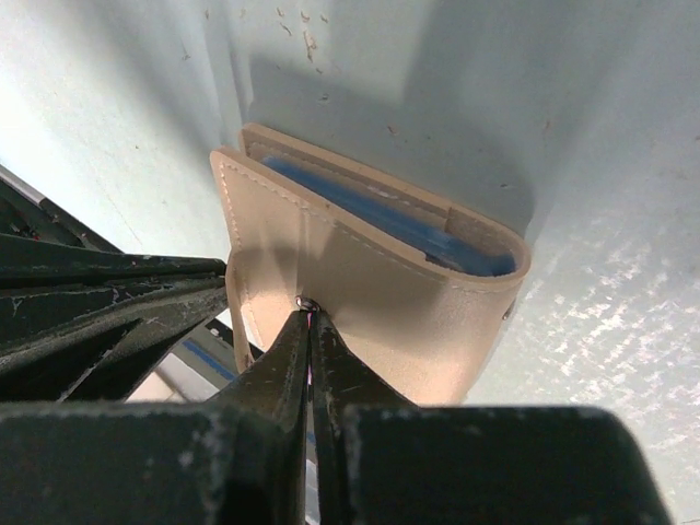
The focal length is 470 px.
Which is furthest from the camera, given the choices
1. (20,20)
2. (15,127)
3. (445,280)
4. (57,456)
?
(15,127)

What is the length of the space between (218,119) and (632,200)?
0.10 metres

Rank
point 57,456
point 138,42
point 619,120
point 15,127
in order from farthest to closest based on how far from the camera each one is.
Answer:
1. point 15,127
2. point 138,42
3. point 619,120
4. point 57,456

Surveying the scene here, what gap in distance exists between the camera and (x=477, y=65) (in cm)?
7.8

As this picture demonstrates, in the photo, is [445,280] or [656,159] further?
[445,280]

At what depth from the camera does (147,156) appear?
0.563ft

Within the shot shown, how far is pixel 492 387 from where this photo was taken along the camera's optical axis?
0.14m

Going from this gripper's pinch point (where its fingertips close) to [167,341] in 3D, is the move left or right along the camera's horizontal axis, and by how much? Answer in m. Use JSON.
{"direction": "left", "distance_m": 0.048}

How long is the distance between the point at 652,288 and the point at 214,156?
0.10 m

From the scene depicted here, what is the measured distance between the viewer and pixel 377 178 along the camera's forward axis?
107 mm

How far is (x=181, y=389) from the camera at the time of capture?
1.714 feet

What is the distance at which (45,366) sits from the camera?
0.402 ft

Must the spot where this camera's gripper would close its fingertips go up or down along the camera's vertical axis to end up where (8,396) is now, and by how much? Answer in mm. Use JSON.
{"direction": "down", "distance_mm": 19}

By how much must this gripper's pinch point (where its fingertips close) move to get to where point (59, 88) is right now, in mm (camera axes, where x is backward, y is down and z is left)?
(-27, -87, 102)

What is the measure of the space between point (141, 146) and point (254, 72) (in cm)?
8.1

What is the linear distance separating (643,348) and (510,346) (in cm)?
3.1

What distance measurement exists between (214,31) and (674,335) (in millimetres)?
115

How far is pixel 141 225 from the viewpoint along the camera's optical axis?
0.748 feet

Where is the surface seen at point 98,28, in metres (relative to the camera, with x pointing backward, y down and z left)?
(-0.131, -0.069, 0.074)

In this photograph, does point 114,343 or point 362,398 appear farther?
point 114,343

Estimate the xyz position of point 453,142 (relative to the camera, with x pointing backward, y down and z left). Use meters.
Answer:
(-0.091, -0.023, -0.019)

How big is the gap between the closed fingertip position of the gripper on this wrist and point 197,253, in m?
0.09

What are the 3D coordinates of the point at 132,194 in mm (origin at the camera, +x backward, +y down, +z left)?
(-205, -31, 98)

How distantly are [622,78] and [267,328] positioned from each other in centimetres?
12.5

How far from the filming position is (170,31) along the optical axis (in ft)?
0.38

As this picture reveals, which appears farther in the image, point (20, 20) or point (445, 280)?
point (20, 20)

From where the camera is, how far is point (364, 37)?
86 millimetres
